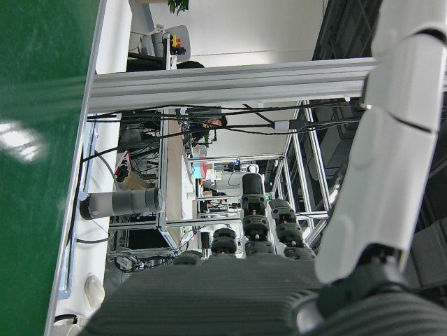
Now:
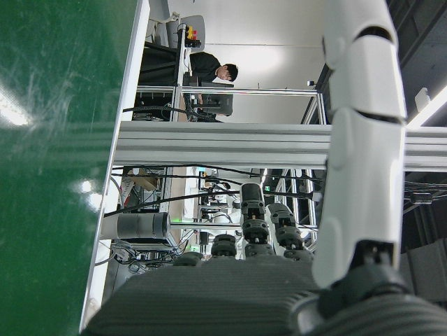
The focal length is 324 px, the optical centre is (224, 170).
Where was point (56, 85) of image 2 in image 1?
out of view
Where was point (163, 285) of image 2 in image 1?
on the gripper
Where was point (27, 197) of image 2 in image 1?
[22, 46]
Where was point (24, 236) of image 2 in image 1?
[22, 72]
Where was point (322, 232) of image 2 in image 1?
on the gripper
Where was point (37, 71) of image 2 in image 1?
out of view
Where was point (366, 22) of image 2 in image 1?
moved
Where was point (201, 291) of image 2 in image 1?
on the gripper
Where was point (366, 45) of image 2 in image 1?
moved
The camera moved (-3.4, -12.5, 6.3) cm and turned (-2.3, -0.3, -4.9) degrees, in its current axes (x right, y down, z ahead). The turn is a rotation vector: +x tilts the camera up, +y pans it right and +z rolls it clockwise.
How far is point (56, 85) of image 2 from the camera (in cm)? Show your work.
In image 1: out of view, so can't triangulate
Depth ≈ 19.4 cm
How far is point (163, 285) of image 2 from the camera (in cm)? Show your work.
In image 1: it moves with the camera, so can't triangulate
Depth ≈ 8.9 cm
